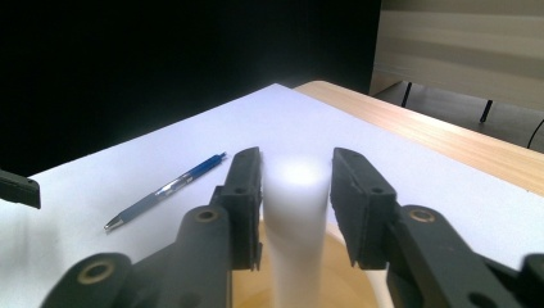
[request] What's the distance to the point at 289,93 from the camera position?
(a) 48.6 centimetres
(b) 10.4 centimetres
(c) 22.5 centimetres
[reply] (a)
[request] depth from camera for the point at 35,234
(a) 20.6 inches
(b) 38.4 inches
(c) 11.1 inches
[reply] (c)
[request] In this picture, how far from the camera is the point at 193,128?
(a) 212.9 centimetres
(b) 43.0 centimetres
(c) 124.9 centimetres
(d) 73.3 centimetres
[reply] (b)
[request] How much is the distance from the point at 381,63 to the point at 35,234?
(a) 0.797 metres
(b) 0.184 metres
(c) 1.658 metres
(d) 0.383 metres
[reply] (c)
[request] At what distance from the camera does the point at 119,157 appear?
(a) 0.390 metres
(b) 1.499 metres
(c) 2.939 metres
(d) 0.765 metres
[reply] (a)
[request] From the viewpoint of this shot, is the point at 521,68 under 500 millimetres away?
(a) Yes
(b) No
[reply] (b)
